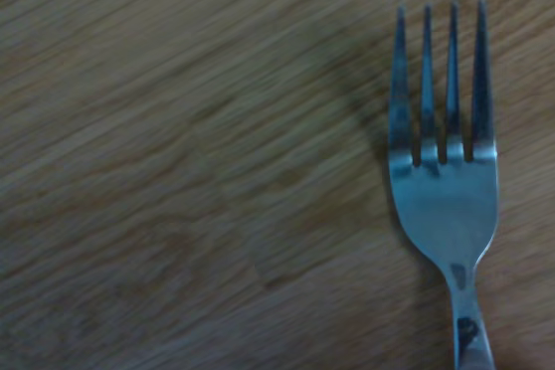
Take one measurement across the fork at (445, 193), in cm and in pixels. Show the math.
Real size ≈ 2.5 cm
Edge pixels: (392, 198), (498, 190)
Apparent size = √((498 - 392)² + (198 - 190)²) = 106 px
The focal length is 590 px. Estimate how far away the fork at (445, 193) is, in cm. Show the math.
Depth = focal length · real size / apparent size = 590 · 2.5 / 106 = 13.9 cm
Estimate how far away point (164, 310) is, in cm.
14.4
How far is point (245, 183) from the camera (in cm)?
14.8
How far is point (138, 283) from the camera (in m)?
0.14
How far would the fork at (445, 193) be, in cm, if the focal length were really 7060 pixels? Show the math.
Depth = focal length · real size / apparent size = 7060 · 2.5 / 106 = 166.5 cm
